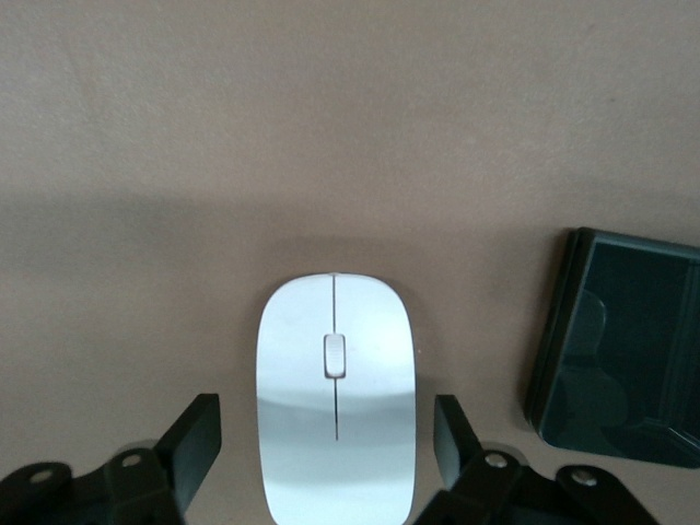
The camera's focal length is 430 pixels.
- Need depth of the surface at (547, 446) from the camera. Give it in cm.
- Somewhere near 17.6 cm.
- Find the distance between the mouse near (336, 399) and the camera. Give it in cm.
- About 14.7 cm from the camera.
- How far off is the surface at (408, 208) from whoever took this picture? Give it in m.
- Somewhere near 0.157 m.
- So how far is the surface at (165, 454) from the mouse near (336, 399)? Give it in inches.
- About 2.2 in apart.
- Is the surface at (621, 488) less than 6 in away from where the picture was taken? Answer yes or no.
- Yes
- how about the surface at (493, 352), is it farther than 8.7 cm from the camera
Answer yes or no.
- Yes
